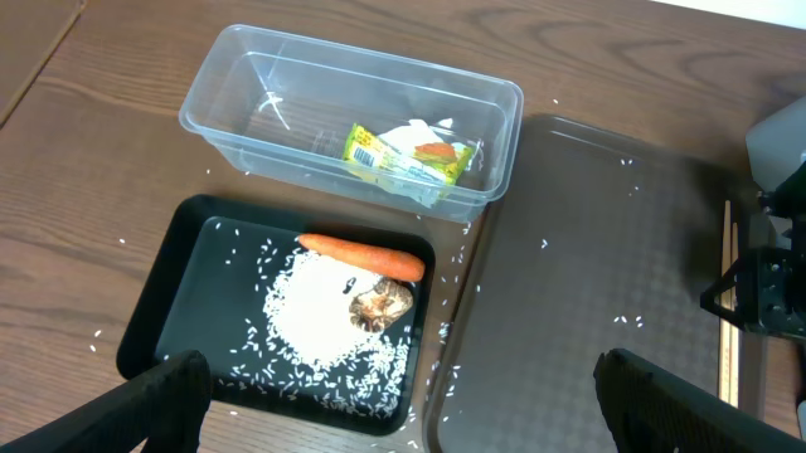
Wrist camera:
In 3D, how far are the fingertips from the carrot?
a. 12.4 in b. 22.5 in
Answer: a
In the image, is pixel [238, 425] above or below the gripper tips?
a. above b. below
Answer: b
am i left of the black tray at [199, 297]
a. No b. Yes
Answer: a
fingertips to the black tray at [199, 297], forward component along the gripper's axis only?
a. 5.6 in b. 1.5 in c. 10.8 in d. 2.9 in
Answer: c
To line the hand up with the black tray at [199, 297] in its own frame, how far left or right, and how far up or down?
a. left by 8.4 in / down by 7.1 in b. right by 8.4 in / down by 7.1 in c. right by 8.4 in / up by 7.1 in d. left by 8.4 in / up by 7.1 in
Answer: a
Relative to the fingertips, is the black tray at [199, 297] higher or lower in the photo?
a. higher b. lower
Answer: a
